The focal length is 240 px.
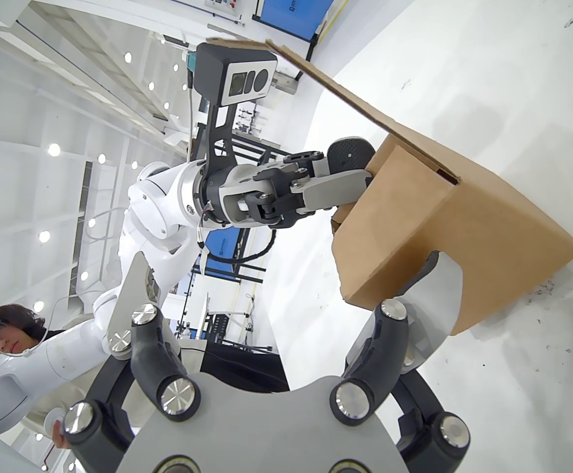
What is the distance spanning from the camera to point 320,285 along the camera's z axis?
0.379 m

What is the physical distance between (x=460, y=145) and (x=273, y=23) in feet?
13.027

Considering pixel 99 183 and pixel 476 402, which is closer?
pixel 476 402

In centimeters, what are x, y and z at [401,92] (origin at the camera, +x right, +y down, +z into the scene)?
(14.2, -18.1, 29.4)

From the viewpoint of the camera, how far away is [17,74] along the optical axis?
2.336 metres

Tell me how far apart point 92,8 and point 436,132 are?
4097 mm

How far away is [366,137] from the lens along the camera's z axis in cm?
34.9

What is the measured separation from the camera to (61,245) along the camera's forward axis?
3753mm

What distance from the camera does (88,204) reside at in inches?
160.27

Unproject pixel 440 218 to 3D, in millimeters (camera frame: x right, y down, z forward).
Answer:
(59, -7, 92)

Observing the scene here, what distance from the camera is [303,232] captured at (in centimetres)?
51.1

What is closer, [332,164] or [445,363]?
[445,363]

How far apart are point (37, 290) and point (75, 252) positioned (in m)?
0.875

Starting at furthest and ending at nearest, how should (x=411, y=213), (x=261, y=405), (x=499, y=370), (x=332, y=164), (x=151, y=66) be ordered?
(x=151, y=66)
(x=332, y=164)
(x=499, y=370)
(x=411, y=213)
(x=261, y=405)

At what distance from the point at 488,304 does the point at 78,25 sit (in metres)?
4.519

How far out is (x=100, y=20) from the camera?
107.69 inches

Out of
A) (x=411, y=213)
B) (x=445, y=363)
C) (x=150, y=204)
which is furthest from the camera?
(x=150, y=204)

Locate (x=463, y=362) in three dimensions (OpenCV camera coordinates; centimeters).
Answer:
(11.7, 8.4, 15.4)

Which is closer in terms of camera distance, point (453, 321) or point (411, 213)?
point (453, 321)

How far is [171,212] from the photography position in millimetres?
248

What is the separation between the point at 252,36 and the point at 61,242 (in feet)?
14.733

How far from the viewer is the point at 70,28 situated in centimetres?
255.5

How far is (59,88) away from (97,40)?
87.6 centimetres
